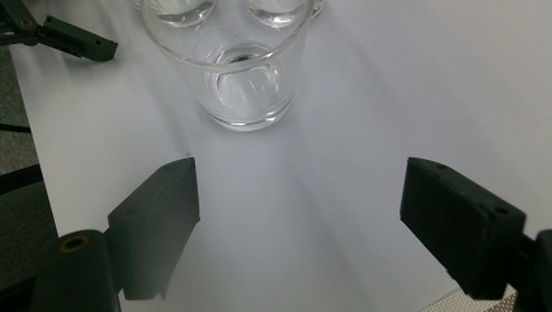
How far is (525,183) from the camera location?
178 millimetres

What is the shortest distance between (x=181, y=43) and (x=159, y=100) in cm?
4.9

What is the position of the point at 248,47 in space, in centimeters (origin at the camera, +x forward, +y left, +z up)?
(21.0, 2.0, 8.1)

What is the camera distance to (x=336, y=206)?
17.7cm

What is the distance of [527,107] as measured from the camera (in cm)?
19.2

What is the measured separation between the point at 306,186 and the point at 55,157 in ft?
0.560

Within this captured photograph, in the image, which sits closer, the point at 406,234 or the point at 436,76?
the point at 406,234

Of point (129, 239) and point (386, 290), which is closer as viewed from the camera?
point (129, 239)

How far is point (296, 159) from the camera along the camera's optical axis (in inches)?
7.33

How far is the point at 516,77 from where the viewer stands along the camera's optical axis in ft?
0.651

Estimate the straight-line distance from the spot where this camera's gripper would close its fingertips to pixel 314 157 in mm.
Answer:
76

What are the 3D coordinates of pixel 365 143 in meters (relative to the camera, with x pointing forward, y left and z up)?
(0.188, -0.060, 0.008)

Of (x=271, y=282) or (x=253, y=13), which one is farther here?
(x=253, y=13)

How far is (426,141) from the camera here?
0.187 m

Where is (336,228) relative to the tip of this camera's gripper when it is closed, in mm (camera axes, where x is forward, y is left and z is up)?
(61, -29, -38)

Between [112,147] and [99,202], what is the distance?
0.037m

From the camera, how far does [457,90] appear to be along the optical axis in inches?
7.75

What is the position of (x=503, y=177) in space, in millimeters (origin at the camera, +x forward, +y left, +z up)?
(180, -146, -14)

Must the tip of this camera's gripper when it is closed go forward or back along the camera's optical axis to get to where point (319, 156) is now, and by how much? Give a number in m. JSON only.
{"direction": "forward", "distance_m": 0.074}

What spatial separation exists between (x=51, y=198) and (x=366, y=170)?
0.206m

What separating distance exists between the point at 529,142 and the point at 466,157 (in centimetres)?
4.4

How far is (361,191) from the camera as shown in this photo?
17.9 cm

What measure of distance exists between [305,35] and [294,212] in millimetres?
126

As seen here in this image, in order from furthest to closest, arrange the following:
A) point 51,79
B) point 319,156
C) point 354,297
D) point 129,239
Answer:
1. point 51,79
2. point 319,156
3. point 354,297
4. point 129,239

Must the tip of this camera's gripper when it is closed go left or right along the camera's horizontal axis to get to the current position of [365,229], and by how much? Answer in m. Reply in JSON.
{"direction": "right", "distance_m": 0.046}

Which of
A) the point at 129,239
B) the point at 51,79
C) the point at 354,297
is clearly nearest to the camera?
the point at 129,239

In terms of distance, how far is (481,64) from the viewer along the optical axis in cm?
20.2
